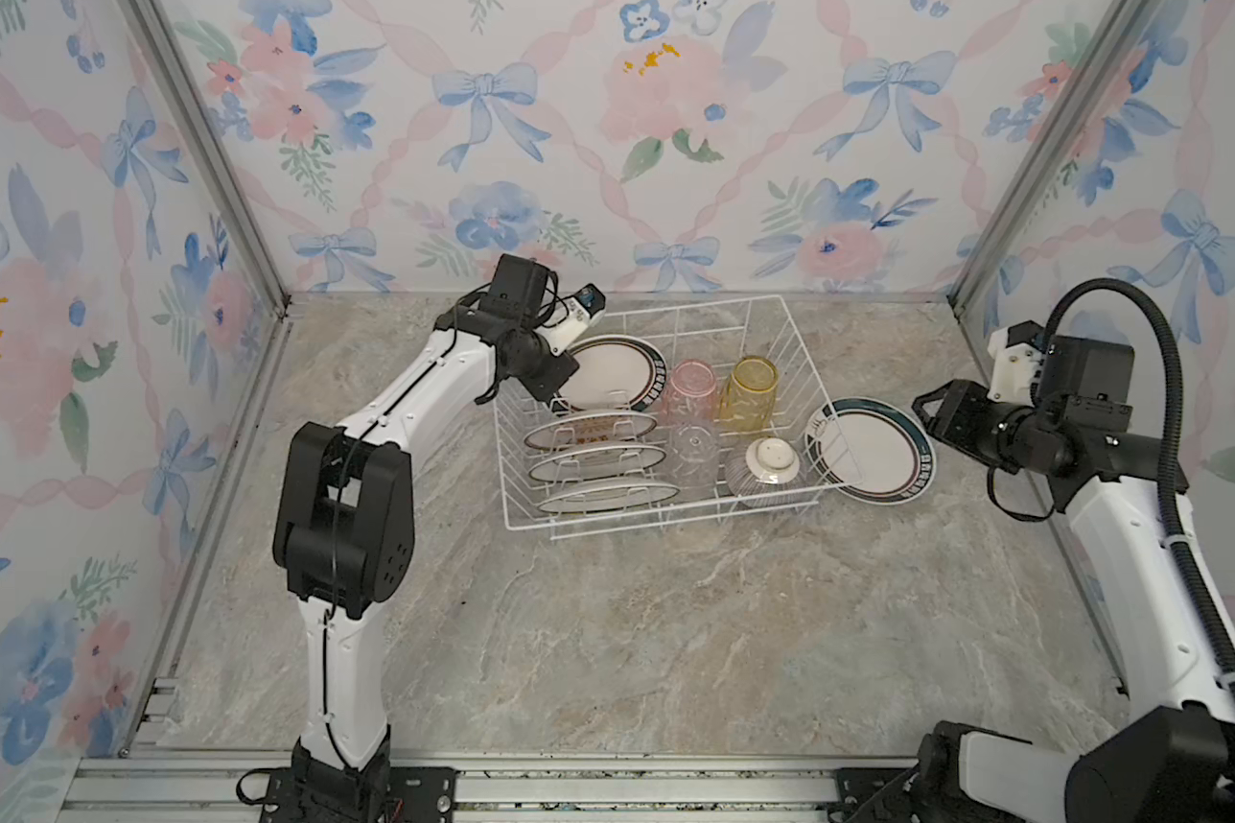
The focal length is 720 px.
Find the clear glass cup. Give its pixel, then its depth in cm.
(537, 575), 92.1 cm
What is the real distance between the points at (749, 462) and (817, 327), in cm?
35.6
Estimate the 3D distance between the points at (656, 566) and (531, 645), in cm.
18.7
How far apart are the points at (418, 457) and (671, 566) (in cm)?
46.0
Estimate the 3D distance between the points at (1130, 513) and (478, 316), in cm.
55.8
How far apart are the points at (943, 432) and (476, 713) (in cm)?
59.1
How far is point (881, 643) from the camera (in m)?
0.869
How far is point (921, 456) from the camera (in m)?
1.020
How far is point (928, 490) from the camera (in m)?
0.980
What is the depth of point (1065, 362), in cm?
61.9
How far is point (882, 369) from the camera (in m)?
1.137
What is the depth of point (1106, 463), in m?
0.535
